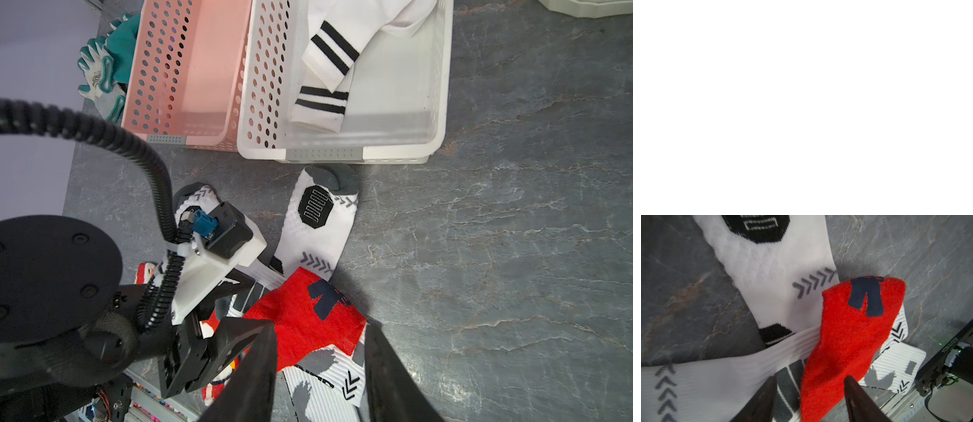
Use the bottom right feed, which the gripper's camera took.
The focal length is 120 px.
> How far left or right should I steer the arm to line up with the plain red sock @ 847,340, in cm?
3.2 cm right
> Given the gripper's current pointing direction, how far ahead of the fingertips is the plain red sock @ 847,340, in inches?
Approximately 0.6 in
